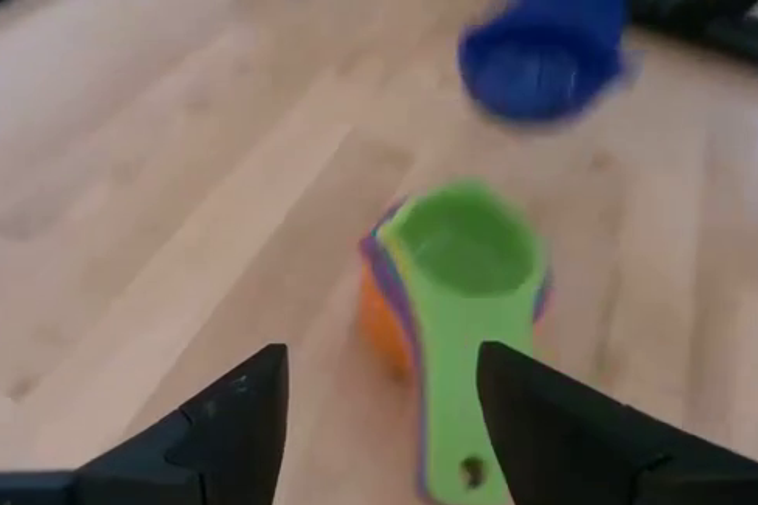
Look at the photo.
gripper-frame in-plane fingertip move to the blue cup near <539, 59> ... 6.1 cm to the right and 7.0 cm up
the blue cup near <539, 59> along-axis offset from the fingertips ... 9.8 cm
